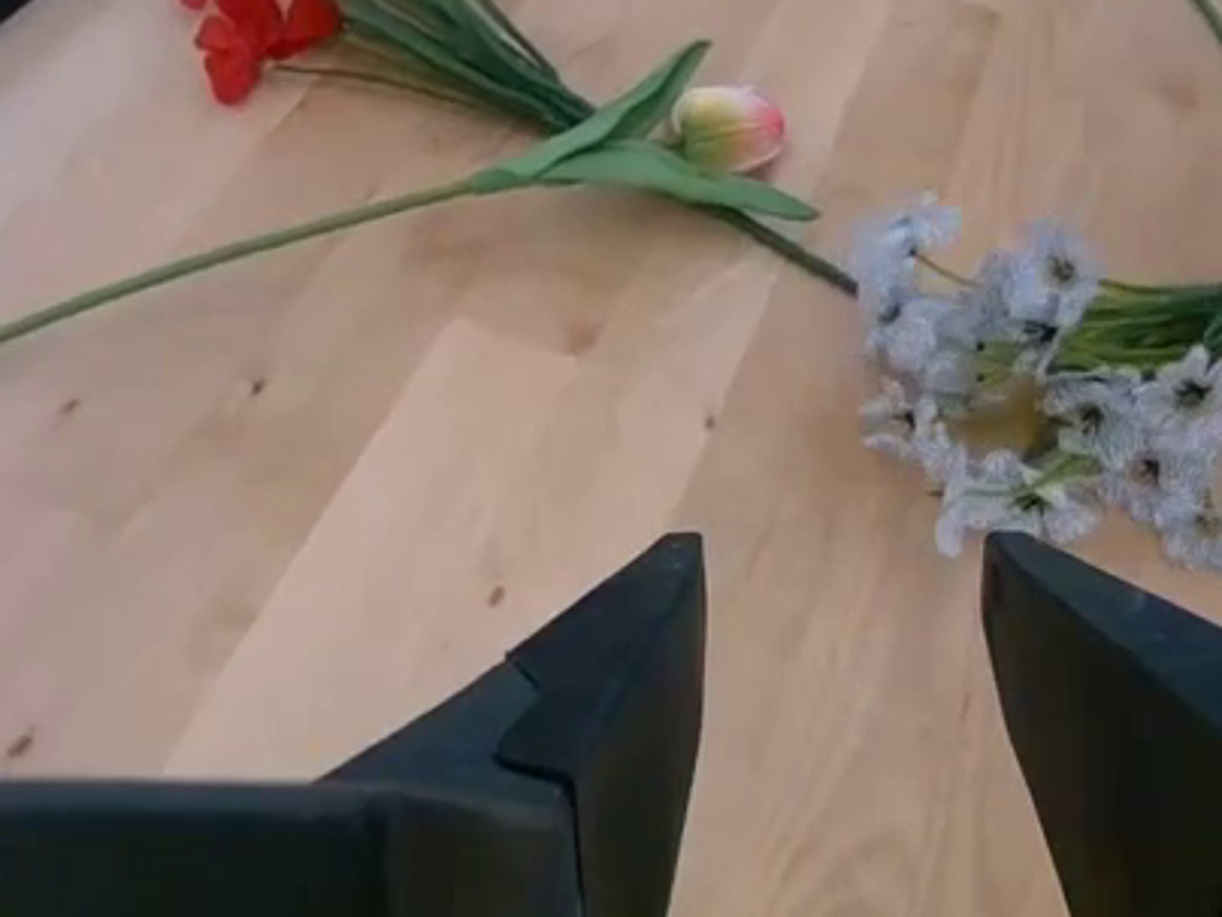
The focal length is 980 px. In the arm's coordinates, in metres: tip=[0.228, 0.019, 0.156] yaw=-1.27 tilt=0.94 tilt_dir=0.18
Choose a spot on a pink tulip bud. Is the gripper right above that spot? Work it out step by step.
Pink tulip bud: at (724, 125)
Where the gripper would land: (686, 855)
Error right in the picture: about 0.001 m
Error up in the picture: about 0.232 m
Picture right, in the arm's axes = (cos(yaw), sin(yaw)) = (cos(-1.27), sin(-1.27)) = (0.296, -0.955)
Picture up, in the arm's axes = (-sin(yaw), cos(yaw)) = (0.955, 0.296)
Move = error right * picture right + error up * picture up = 0.001 * (0.296, -0.955) + 0.232 * (0.955, 0.296) = (0.222, 0.068) m
Target = tip + move = (0.228, 0.019) + (0.222, 0.068) = (0.450, 0.087) m
Distance to move = sqrt(0.222^2 + 0.068^2) = 0.232 m
Lined up (within 0.02 m)? 0.232 >= 0.02, so no
